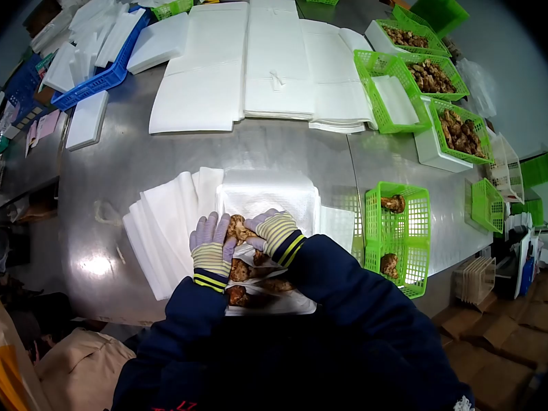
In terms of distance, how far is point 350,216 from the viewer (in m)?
0.591

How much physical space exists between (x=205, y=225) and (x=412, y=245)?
0.634 meters

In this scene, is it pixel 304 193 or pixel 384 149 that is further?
pixel 384 149

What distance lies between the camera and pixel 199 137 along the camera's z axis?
22.33 inches

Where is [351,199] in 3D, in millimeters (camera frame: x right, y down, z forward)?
(236, -20, 609)

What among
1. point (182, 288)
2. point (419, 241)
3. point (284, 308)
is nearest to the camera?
point (182, 288)

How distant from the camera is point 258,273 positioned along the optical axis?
0.440 m

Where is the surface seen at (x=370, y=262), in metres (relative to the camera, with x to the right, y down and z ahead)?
(0.288, 0.163, 0.559)

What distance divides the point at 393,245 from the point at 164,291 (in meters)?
0.704

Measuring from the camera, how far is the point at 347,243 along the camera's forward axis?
23.16 inches

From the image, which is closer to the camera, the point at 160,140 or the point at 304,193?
the point at 304,193

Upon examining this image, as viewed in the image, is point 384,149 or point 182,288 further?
point 384,149

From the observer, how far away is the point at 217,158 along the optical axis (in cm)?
57.3

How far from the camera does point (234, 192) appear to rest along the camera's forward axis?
0.452 meters

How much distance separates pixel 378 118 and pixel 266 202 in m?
0.503

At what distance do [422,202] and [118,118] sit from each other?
1.079 m

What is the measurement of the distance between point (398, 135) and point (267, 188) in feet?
1.882

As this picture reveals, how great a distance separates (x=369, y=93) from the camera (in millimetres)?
607

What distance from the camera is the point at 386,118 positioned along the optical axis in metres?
0.575

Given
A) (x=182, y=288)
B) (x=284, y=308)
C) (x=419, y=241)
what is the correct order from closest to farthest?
1. (x=182, y=288)
2. (x=284, y=308)
3. (x=419, y=241)

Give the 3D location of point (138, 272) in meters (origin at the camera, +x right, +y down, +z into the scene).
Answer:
(-0.394, 0.190, 0.495)

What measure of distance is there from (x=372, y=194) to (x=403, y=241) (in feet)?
0.722

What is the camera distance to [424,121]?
579 millimetres
